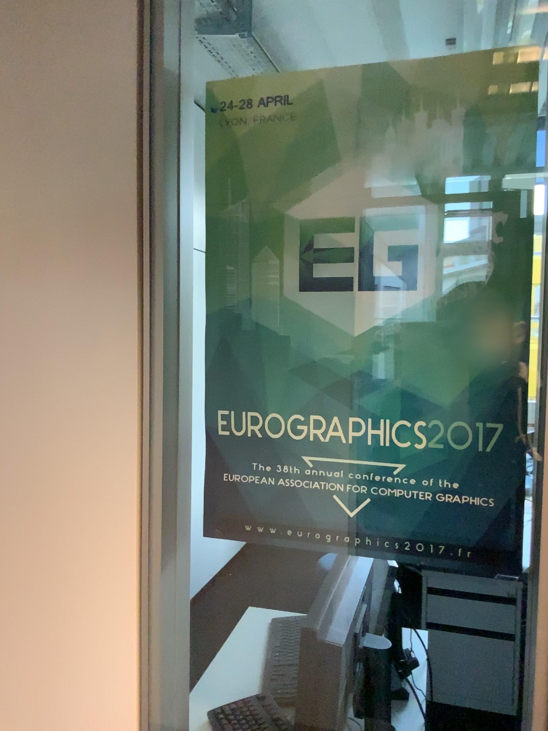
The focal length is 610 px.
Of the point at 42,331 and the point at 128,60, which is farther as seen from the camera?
the point at 42,331

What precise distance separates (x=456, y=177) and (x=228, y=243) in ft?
0.98

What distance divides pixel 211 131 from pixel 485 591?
3.58 ft

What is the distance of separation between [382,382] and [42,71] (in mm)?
572

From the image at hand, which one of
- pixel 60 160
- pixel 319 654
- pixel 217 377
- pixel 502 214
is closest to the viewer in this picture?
pixel 502 214

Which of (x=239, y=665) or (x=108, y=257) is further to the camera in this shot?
(x=239, y=665)

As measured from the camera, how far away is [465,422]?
2.39 feet

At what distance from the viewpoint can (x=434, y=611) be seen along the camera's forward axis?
54.1 inches

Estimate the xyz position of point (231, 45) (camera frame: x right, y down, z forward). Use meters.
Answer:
(-0.09, -0.68, 1.33)

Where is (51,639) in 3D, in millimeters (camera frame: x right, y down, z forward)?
(-288, 366, 789)

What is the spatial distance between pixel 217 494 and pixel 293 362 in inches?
8.5

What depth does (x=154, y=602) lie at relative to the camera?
2.48 feet

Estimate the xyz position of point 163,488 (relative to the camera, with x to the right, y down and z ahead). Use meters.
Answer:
(-0.14, 0.16, 0.75)

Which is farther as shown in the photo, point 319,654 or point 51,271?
point 319,654

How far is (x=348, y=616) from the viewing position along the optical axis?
1.03m

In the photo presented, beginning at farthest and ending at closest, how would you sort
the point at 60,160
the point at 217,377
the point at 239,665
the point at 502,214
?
the point at 239,665 > the point at 217,377 > the point at 60,160 > the point at 502,214

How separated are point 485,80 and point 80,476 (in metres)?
0.69

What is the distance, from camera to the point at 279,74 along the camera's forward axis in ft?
2.94

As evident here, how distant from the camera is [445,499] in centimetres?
74

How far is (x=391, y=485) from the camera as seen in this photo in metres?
0.76

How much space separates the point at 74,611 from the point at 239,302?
1.48 ft

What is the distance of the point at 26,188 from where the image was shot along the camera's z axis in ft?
2.52

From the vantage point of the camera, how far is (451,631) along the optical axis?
52.7 inches
